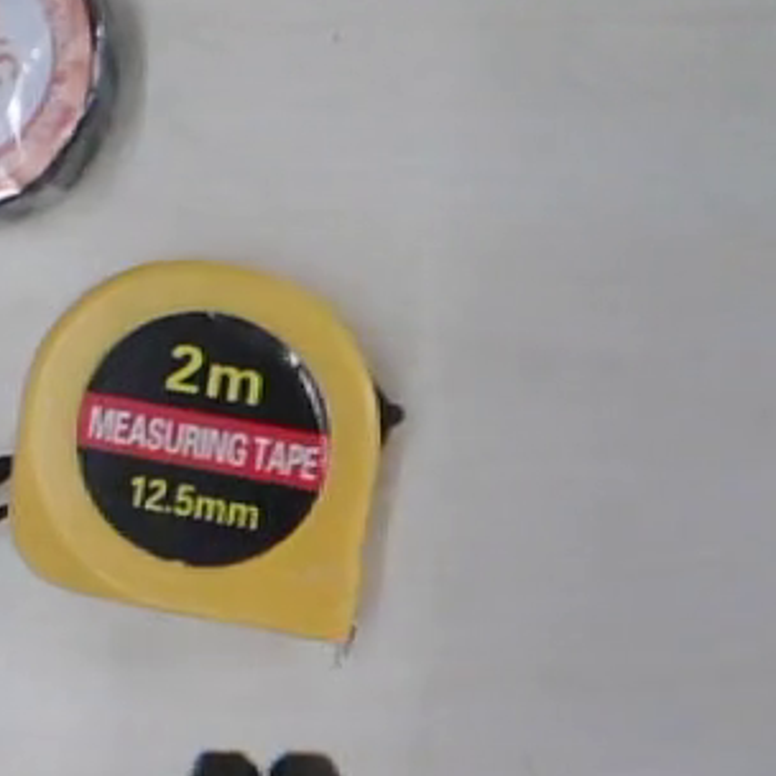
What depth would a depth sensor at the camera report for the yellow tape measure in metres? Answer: approx. 0.197 m
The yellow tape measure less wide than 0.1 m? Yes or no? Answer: yes
